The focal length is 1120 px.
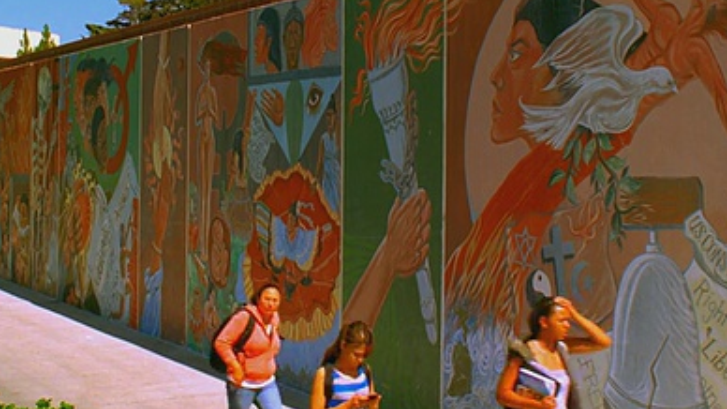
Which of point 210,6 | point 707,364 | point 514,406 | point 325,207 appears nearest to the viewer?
point 514,406

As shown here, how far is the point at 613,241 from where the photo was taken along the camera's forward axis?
27.9ft

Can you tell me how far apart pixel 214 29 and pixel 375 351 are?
5.28 meters

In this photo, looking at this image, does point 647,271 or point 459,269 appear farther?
point 459,269

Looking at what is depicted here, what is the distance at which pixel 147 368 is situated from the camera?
1368 centimetres

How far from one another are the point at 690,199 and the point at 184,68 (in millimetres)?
8770

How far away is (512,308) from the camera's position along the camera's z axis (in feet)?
30.8

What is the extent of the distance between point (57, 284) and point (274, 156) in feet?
27.1

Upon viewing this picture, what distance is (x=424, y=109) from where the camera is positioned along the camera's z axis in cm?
1042

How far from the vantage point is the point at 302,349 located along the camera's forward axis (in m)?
12.4

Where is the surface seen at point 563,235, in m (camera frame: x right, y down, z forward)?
(1.56, 0.24, 8.92)

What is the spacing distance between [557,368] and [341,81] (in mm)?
5706

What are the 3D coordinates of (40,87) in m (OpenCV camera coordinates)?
(-6.05, -2.19, 20.50)

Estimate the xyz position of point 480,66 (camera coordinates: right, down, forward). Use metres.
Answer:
(1.02, -1.20, 9.77)

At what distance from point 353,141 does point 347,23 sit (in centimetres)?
124

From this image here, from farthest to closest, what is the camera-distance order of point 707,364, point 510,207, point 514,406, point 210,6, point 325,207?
point 210,6, point 325,207, point 510,207, point 707,364, point 514,406

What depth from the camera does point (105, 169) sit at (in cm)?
1758

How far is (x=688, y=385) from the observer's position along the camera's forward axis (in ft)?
26.2

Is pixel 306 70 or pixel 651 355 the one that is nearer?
pixel 651 355

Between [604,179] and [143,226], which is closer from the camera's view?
[604,179]

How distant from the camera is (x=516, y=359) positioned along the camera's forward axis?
6.56 meters

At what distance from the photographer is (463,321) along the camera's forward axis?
9941 millimetres

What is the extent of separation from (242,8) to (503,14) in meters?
5.16
